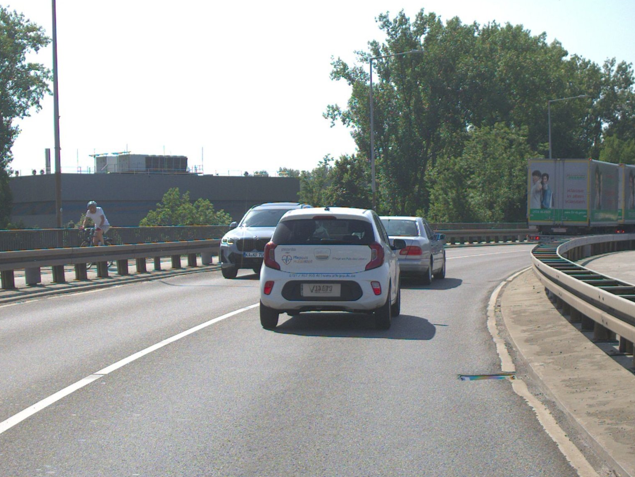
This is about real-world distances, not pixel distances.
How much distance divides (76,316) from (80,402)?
8.36 m

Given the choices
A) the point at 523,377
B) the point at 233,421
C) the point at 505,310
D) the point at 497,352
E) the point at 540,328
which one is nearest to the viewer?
the point at 233,421

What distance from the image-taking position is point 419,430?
364 inches

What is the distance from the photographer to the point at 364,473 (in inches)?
303

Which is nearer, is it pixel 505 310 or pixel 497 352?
pixel 497 352

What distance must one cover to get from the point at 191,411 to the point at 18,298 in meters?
12.3

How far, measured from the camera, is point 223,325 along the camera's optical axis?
17.1 meters

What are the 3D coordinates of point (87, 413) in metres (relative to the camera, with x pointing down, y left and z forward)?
(1.20, 1.59, 9.77)

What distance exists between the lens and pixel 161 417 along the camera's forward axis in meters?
9.70

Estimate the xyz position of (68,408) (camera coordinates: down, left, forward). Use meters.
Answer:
(1.19, 1.76, 10.00)

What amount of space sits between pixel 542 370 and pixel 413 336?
12.2 feet

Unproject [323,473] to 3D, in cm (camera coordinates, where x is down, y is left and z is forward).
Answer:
(127, -3, 773)

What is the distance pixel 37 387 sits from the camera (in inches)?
432

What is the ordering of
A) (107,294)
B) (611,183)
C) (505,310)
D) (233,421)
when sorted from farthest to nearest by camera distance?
(611,183)
(107,294)
(505,310)
(233,421)

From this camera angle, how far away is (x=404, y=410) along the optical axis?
407 inches

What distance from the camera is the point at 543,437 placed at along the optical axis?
8882 mm

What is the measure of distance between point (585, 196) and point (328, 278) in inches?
1593

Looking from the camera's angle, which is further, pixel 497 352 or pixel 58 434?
pixel 497 352

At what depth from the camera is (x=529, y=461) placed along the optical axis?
8.30 meters

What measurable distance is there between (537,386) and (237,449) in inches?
151

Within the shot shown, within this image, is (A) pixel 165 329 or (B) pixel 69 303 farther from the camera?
(B) pixel 69 303

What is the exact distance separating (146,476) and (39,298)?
14631 mm

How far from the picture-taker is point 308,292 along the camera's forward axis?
1653 centimetres
